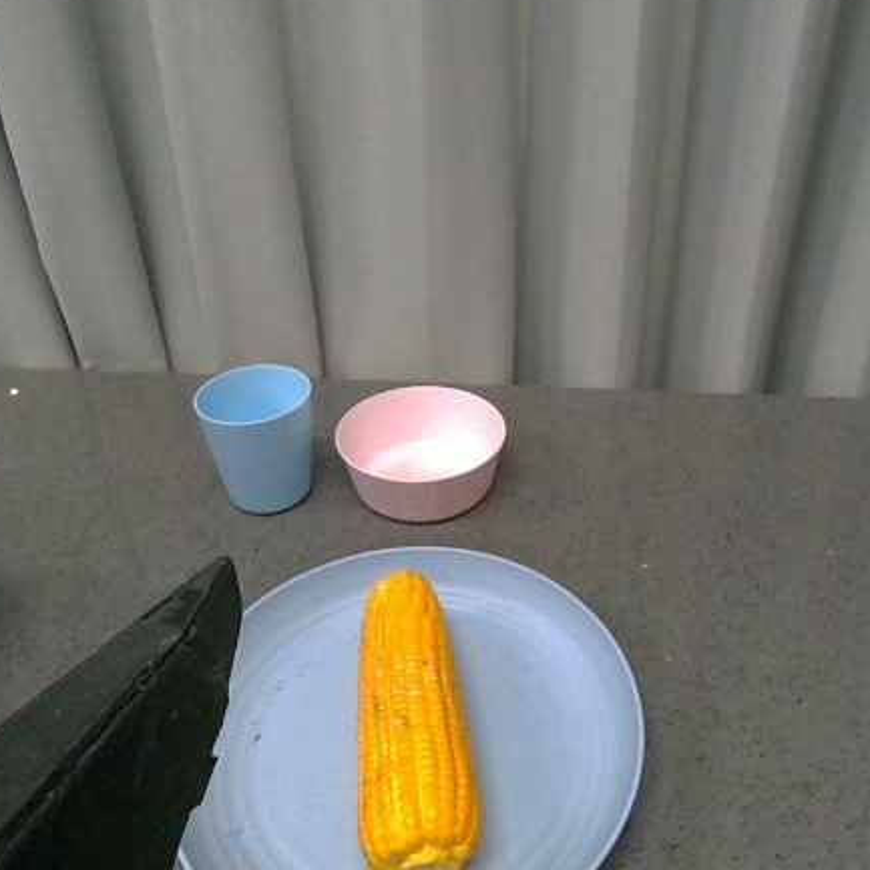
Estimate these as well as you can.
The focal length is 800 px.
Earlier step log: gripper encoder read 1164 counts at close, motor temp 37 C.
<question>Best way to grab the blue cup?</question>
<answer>Gently grip it around its sides.</answer>
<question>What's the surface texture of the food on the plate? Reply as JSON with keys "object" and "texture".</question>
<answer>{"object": "corn cob", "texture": "bumpy rows of kernels"}</answer>
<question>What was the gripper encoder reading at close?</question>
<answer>The gripper encoder read 1164 counts at close.</answer>
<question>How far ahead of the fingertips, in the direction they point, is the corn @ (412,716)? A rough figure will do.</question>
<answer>That'd be 16 centimeters.</answer>
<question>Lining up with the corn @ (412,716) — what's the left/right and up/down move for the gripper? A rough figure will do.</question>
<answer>The offset is 4 centimeters to the left and 23 centimeters down.</answer>
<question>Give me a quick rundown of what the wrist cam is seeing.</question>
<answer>A yellow corn cob lies on a pale blue plate on a dark grey surface, with a blue cup and a pink bowl behind it. A grey curtain hangs across the background. A dark gripper finger comes in from the lower left.</answer>
